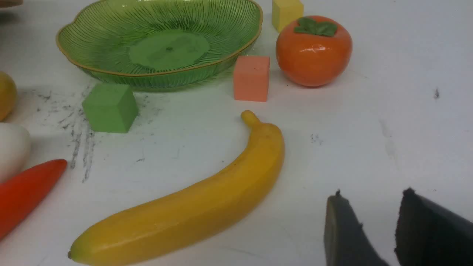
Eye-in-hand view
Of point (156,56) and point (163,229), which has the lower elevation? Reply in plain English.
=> Of point (156,56) and point (163,229), point (156,56) is lower.
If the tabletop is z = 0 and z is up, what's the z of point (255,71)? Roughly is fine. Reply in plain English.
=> Point (255,71) is 3 centimeters above the tabletop.
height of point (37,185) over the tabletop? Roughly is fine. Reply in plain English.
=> Point (37,185) is 2 centimeters above the tabletop.
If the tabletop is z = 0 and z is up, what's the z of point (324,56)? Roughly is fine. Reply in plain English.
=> Measured up from the tabletop, point (324,56) is at 5 centimeters.
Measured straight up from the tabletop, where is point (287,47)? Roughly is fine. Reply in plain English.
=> Point (287,47) is 5 centimeters above the tabletop.
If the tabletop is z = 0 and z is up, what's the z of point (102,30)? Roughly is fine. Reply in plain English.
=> Point (102,30) is 2 centimeters above the tabletop.
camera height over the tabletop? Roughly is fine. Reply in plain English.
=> The camera is 22 centimeters above the tabletop.
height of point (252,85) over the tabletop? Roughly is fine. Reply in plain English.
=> Measured up from the tabletop, point (252,85) is at 2 centimeters.
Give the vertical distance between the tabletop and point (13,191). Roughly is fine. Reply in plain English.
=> Point (13,191) is 3 centimeters above the tabletop.
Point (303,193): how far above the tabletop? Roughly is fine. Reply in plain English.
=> Point (303,193) is 0 centimeters above the tabletop.
